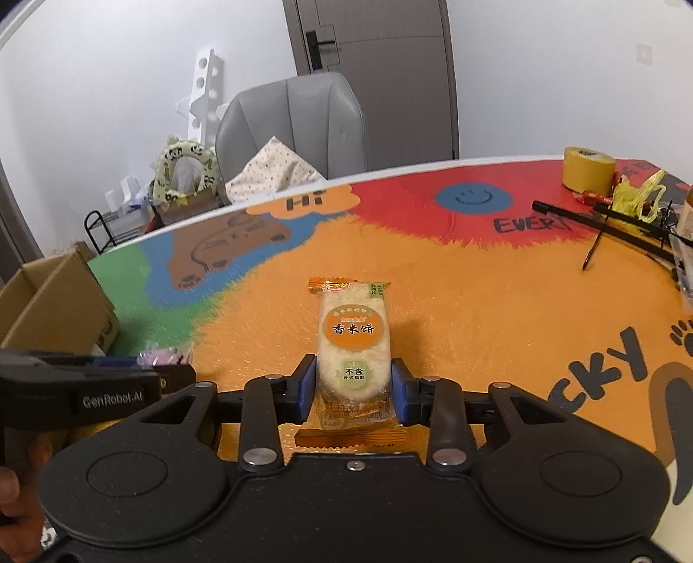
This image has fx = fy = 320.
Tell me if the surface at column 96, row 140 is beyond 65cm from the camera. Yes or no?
yes
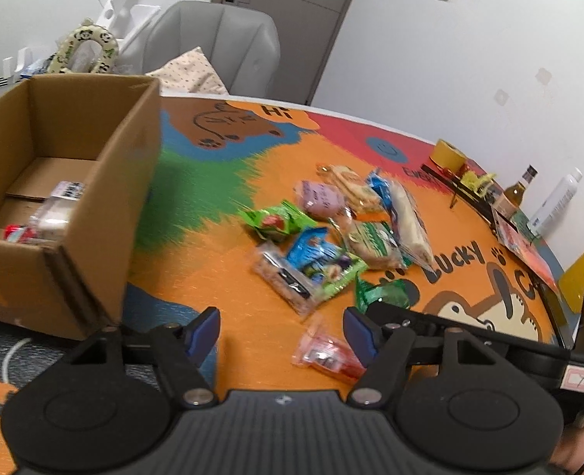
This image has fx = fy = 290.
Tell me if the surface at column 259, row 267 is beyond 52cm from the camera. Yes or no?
no
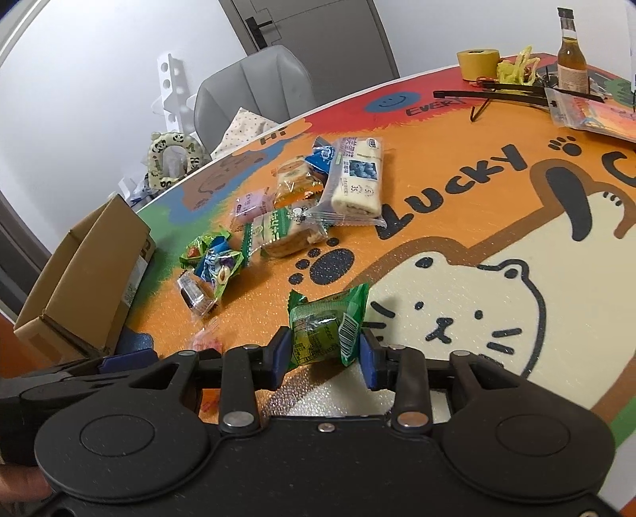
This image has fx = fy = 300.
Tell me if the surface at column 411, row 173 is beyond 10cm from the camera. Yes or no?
yes
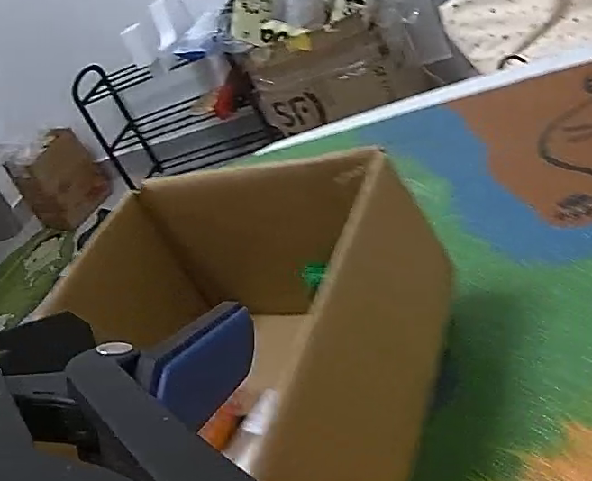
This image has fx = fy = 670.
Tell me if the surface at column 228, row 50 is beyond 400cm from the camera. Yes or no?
no
